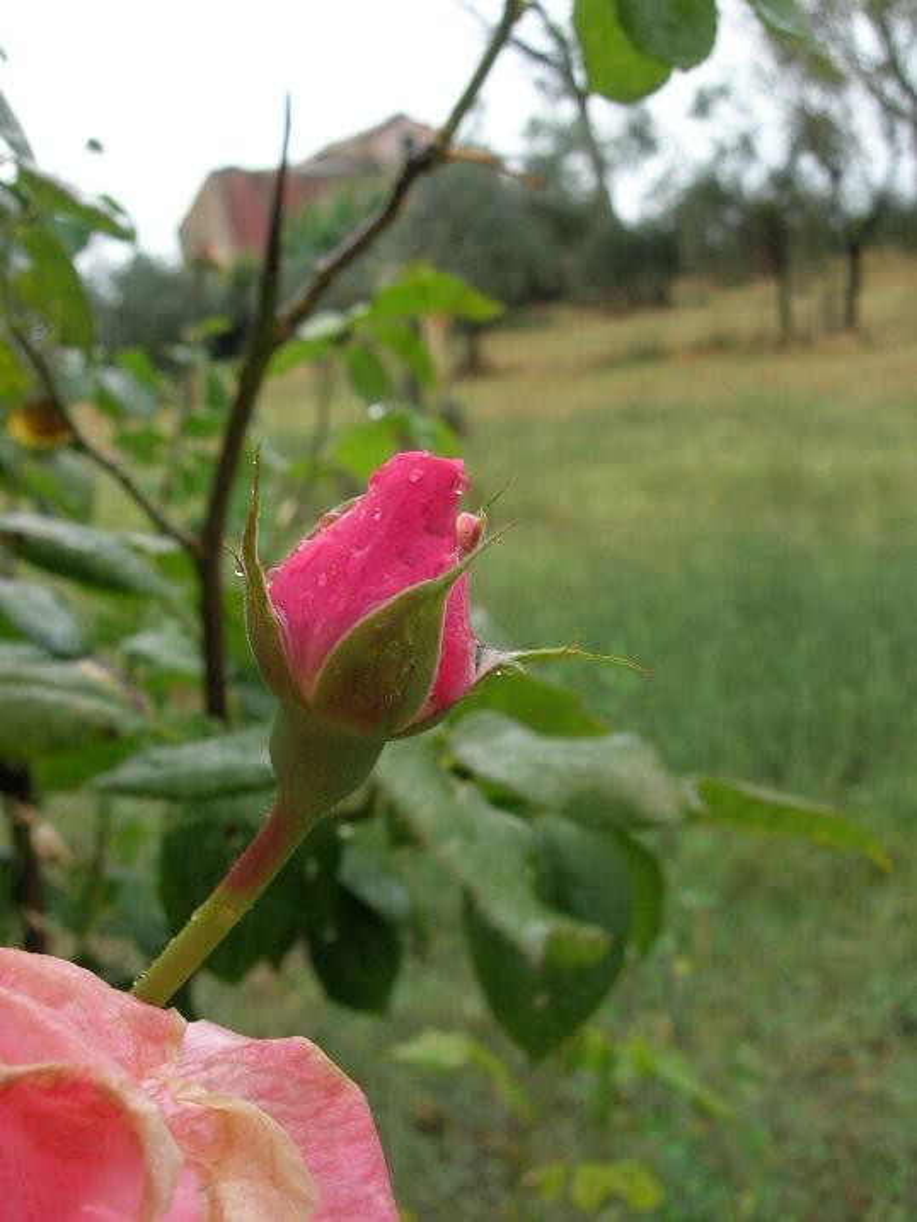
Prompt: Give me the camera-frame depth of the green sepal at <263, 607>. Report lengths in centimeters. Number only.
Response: 20

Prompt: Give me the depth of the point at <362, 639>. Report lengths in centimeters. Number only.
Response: 20

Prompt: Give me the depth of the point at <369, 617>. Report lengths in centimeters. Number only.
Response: 20

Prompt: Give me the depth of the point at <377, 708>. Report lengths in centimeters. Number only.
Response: 21

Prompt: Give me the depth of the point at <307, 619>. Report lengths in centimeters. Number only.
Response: 21

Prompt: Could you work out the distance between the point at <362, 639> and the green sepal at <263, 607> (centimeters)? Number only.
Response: 1

